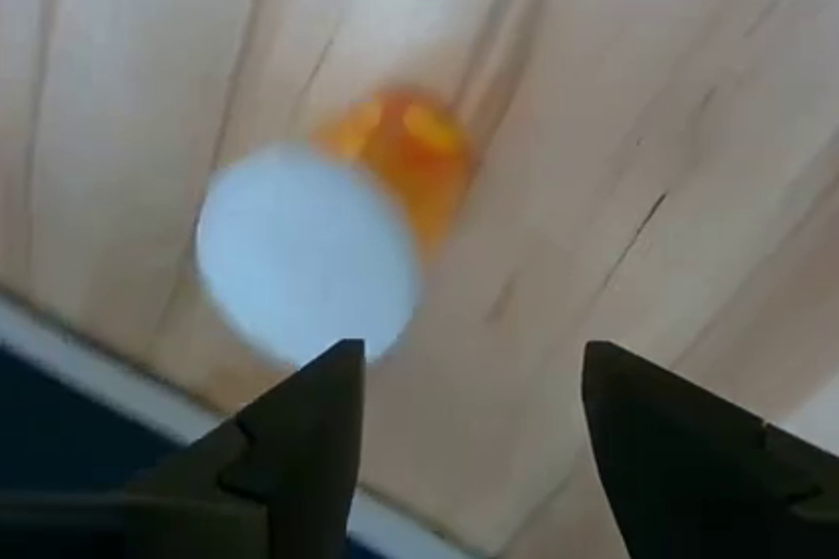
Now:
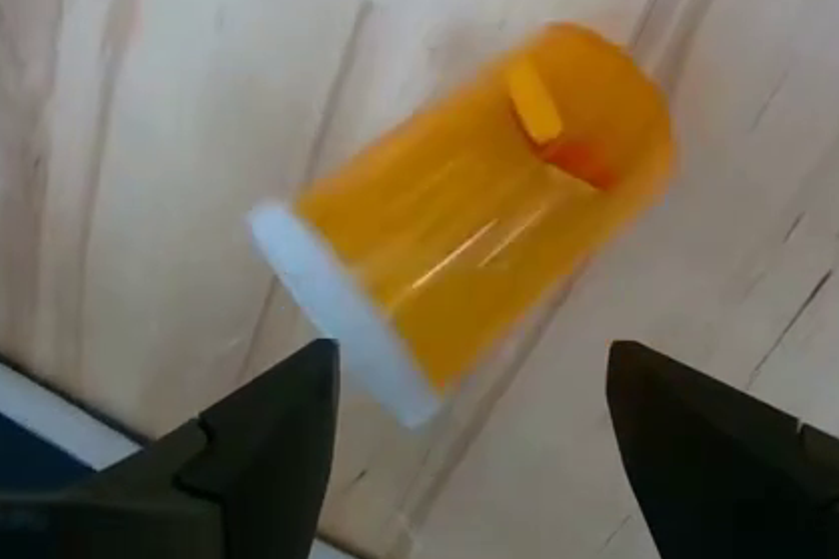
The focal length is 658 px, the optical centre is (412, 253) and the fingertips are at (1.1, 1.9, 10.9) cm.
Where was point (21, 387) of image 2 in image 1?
out of view
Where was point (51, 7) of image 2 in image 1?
out of view
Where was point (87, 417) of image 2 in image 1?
[38, 324]
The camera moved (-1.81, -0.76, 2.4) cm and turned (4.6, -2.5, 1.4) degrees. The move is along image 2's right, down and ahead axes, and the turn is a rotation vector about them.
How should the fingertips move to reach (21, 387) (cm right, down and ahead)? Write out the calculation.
Same point in image 1: out of view, so can't triangulate
Depth by eye ≈ 22.4 cm
Right of the camera ≈ -13.5 cm
Down from the camera ≈ 4.6 cm
From the fingertips = (right, down, depth) − fingertips = (-13.5, 4.6, 22.4) − (1.1, 1.9, 10.9) = (-14.6, 2.7, 11.5) cm
Between the fingers? no
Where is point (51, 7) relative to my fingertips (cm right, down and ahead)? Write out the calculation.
Same point in image 1: out of view, so can't triangulate
Depth by eye ≈ 17.3 cm
Right of the camera ≈ -9.6 cm
Down from the camera ≈ -6.6 cm
From the fingertips = (right, down, depth) − fingertips = (-9.6, -6.6, 17.3) − (1.1, 1.9, 10.9) = (-10.7, -8.5, 6.4) cm
Between the fingers? no
